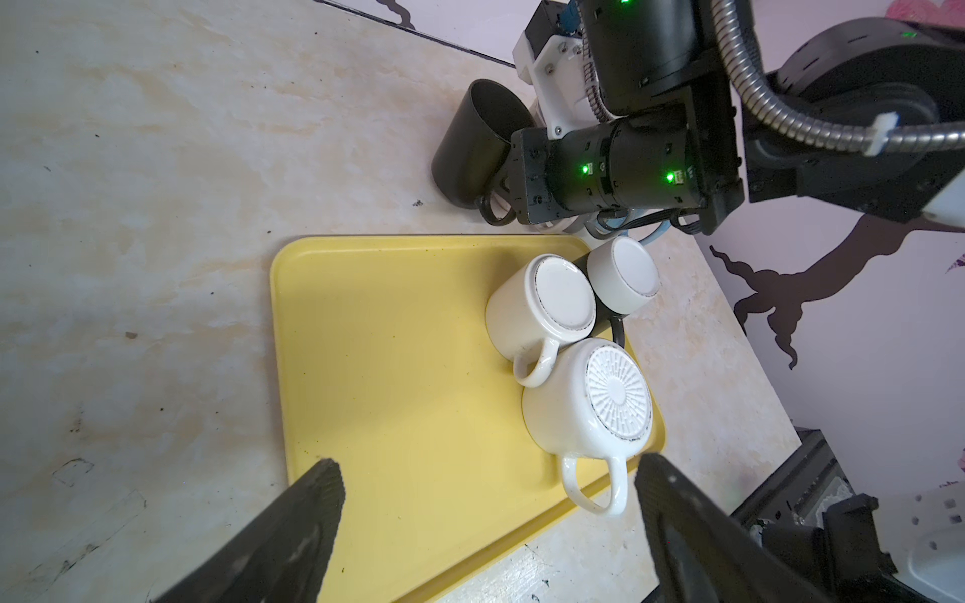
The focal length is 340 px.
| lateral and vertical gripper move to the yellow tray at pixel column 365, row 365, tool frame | Left 10 cm; down 9 cm. |
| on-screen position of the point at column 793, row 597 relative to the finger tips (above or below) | Below. |
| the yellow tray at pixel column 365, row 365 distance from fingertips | 21 cm. |
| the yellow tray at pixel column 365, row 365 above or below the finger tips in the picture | Above. |
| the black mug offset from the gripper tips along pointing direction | 29 cm. |
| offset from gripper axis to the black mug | Left 1 cm; up 5 cm. |
